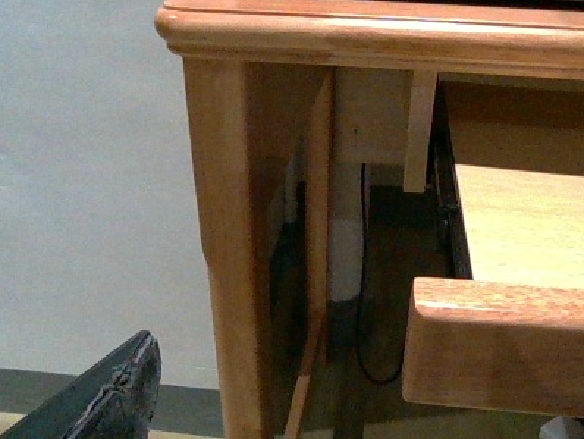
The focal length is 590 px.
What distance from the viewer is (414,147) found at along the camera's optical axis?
345 millimetres

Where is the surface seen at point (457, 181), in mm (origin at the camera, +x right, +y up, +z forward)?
(88, 20, 306)

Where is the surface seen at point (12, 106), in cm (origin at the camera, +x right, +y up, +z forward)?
(-31.8, 12.9, 69.6)

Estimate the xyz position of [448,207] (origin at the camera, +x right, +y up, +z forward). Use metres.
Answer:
(0.075, 0.006, 0.277)

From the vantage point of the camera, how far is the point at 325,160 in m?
0.86

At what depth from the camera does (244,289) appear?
16.36 inches

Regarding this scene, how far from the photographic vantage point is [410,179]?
1.164ft

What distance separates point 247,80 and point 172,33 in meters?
0.05

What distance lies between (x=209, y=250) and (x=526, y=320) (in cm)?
25.4

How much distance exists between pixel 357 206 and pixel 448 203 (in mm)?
659

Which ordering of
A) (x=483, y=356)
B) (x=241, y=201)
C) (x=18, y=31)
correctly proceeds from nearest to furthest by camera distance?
1. (x=483, y=356)
2. (x=241, y=201)
3. (x=18, y=31)

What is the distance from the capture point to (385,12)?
1.009ft

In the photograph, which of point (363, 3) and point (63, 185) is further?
point (63, 185)

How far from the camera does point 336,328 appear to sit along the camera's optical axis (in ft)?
3.56

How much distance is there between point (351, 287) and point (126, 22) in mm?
587

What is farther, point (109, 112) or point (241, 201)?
point (109, 112)

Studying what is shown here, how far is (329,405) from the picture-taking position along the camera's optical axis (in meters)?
1.00

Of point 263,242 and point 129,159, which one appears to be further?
point 129,159

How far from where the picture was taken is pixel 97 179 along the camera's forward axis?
72.6 cm

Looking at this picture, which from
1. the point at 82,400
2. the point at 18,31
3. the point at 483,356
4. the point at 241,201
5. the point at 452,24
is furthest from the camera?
the point at 18,31

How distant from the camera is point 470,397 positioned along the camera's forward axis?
0.663ft

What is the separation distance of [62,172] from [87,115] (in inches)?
3.47

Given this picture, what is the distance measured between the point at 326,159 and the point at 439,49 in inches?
22.62
